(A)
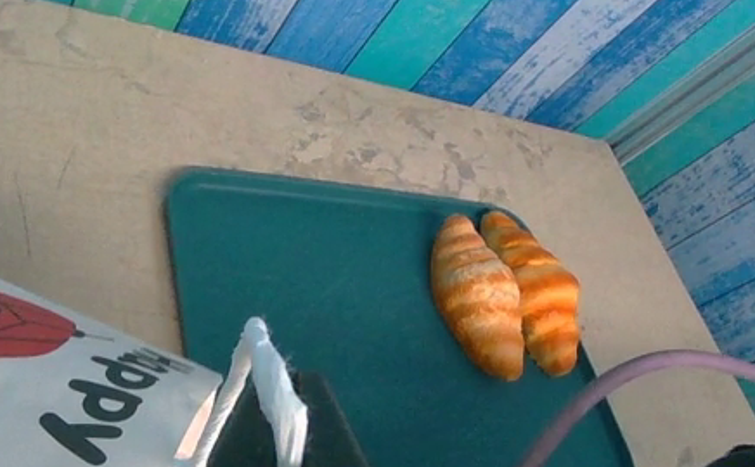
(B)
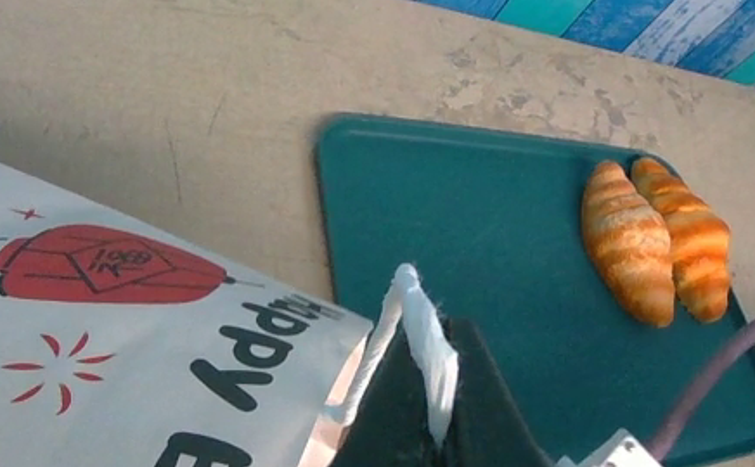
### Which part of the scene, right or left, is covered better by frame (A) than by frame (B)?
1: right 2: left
1

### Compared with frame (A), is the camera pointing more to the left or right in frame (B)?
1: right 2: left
2

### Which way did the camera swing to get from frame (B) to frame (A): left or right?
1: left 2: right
2

